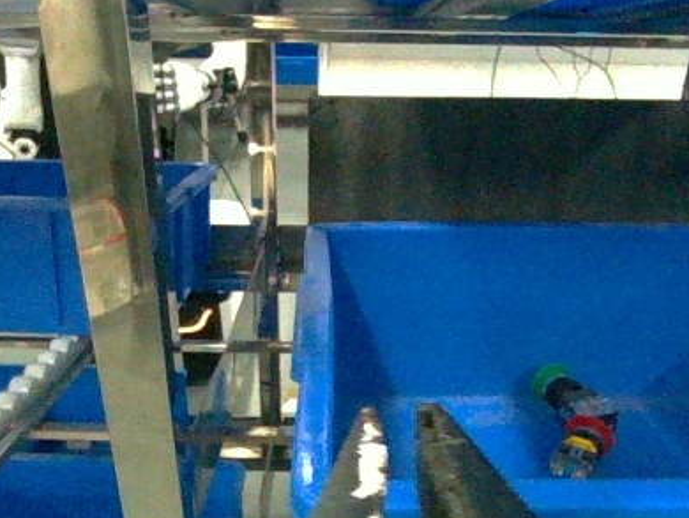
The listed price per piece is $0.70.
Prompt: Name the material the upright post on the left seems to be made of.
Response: shiny metal

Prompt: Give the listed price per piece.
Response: The listed price is $0.70 per piece.

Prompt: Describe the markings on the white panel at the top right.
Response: thin, wavy dark and green lines

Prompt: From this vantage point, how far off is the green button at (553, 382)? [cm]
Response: 63.5 cm

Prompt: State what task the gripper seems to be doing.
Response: picking parts from a bin

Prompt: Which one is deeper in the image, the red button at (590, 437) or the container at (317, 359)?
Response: the red button

